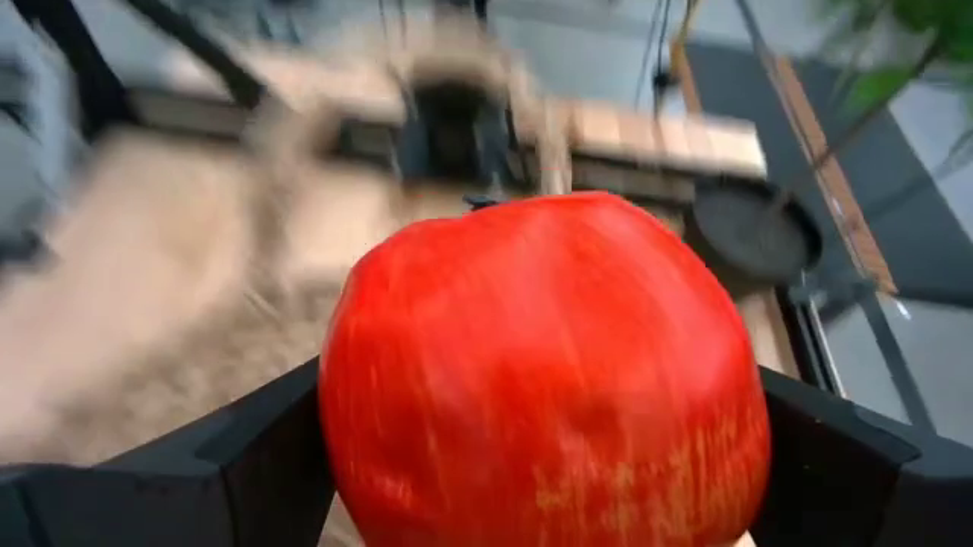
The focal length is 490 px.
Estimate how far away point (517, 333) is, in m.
0.071
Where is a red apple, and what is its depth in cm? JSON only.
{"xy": [540, 373], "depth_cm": 6.8}
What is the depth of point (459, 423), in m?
0.068
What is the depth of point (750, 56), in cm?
262.0
